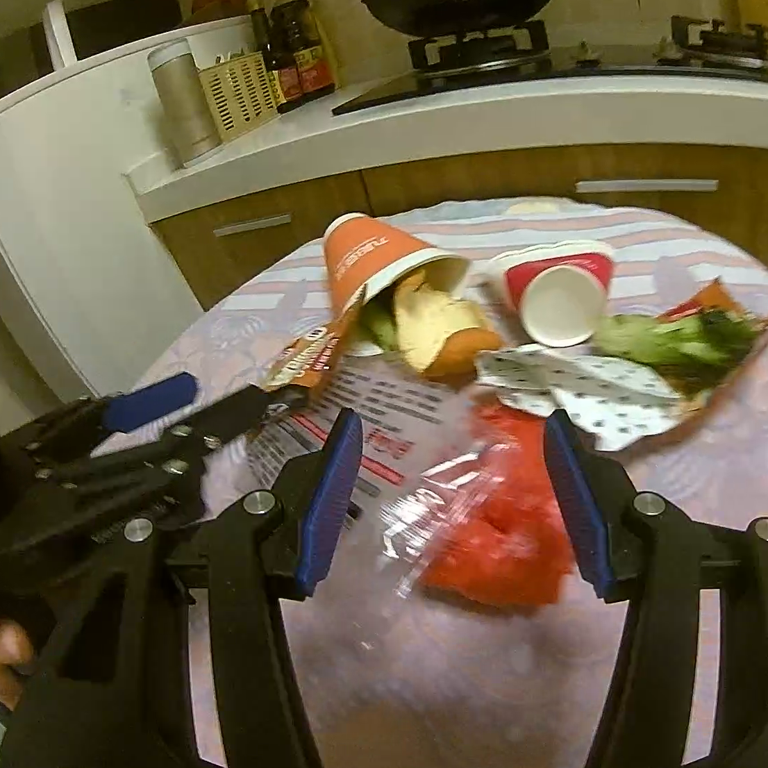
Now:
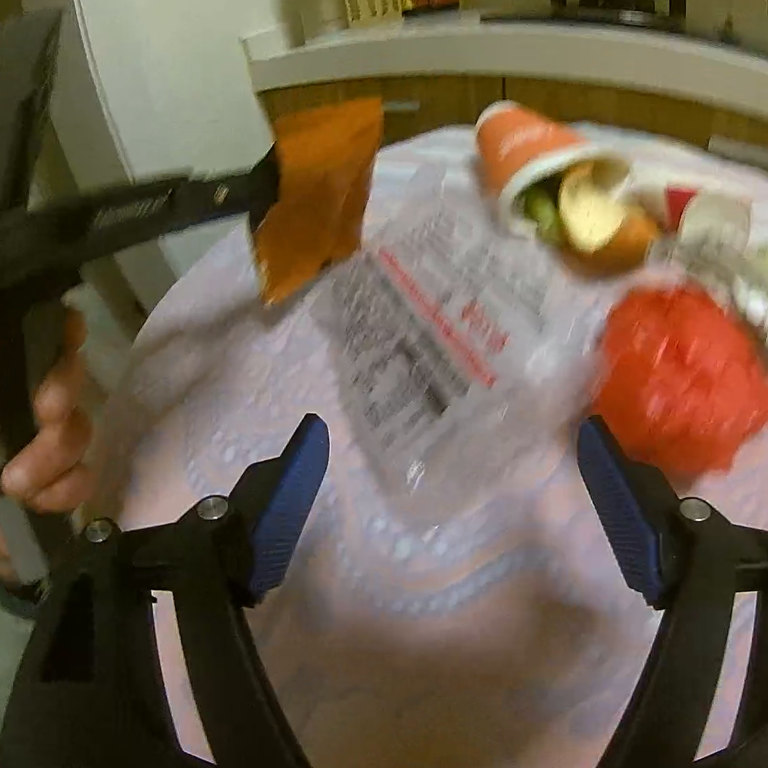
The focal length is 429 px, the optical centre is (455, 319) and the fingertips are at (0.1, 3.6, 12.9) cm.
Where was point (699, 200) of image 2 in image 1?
[542, 277]
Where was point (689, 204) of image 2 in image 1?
[530, 286]
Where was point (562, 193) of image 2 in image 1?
[396, 308]
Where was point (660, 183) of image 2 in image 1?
[501, 268]
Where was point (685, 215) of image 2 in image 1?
[526, 299]
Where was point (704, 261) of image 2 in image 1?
[527, 367]
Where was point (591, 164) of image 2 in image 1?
[422, 270]
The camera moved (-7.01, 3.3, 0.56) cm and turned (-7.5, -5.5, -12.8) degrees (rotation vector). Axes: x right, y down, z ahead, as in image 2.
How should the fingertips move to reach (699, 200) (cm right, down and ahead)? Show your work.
In image 1: (542, 277)
Lens distortion: too large to triangulate
Depth ≈ 21.7 cm
Right of the camera ≈ 14.4 cm
Down from the camera ≈ -7.0 cm
Offset = (right, down, depth) - fingertips = (14.4, -7.0, 21.7) - (0.1, 3.6, 12.9) = (14.3, -10.6, 8.8) cm
Between the fingers? no
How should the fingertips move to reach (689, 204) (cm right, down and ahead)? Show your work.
In image 1: (530, 286)
Lens distortion: too large to triangulate
Depth ≈ 22.1 cm
Right of the camera ≈ 13.8 cm
Down from the camera ≈ -6.8 cm
Offset = (right, down, depth) - fingertips = (13.8, -6.8, 22.1) - (0.1, 3.6, 12.9) = (13.7, -10.4, 9.2) cm
Between the fingers? no
